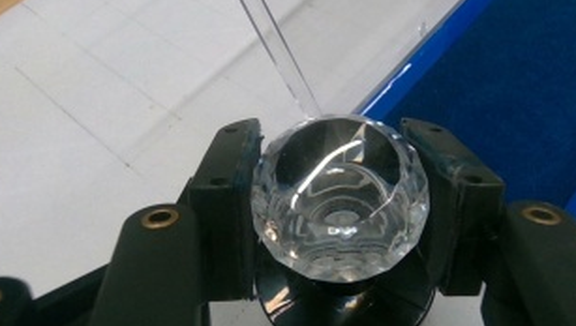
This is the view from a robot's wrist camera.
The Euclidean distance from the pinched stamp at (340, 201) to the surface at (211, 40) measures 14.6 cm.
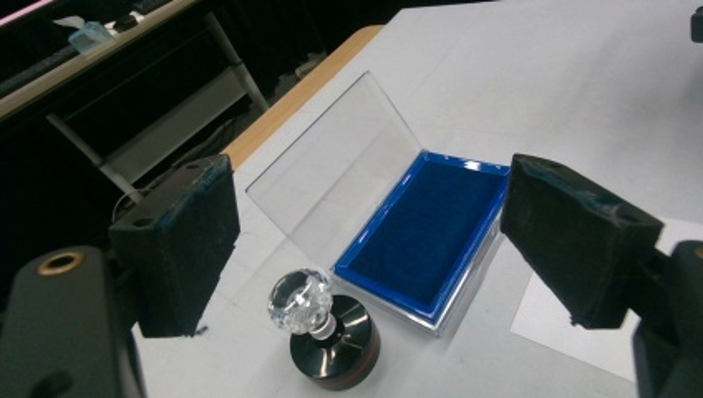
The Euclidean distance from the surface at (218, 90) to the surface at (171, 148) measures 36.3 cm.
